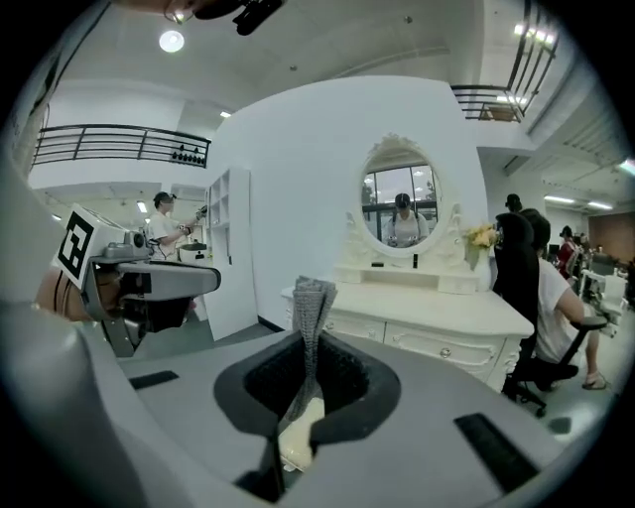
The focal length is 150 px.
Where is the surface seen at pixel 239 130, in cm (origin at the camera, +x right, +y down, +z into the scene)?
(-115.2, -193.2, 174.6)

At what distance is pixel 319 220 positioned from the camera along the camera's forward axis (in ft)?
3.473

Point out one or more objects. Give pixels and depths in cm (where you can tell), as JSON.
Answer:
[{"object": "oval mirror", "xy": [401, 206]}, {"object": "dressing table", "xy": [428, 309], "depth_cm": 43.0}, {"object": "seat", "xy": [297, 429]}, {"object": "cloth", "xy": [311, 318]}]

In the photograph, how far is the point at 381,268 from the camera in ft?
2.414

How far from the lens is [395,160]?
72.5 cm

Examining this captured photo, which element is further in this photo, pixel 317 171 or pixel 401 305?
pixel 317 171

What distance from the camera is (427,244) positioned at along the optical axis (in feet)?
2.154

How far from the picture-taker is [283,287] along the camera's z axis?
4.589 feet

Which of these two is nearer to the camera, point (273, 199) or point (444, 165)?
point (444, 165)

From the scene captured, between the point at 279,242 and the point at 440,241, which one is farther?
the point at 279,242

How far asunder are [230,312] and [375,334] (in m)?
1.560

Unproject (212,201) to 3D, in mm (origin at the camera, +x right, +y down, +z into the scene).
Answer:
(-1458, -784, 1830)

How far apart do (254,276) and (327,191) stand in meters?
1.268

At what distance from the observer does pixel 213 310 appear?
1.338m

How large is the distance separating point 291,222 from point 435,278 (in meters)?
1.072

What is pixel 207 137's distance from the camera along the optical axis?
271.4 cm

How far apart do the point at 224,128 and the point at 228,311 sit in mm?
3267

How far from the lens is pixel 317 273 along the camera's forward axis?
1.120m
